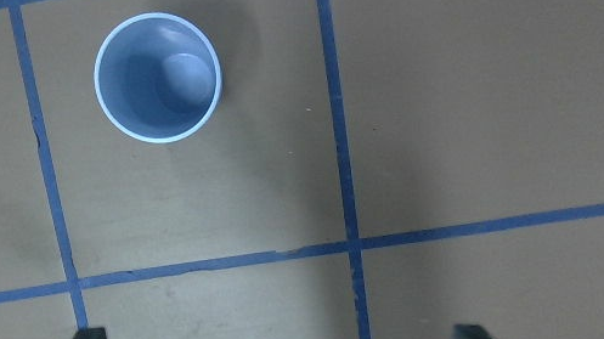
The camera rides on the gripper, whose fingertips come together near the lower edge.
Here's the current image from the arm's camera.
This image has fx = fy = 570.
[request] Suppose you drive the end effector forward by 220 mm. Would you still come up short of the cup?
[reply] Yep
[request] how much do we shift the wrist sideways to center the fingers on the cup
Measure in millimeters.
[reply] Left: 80 mm
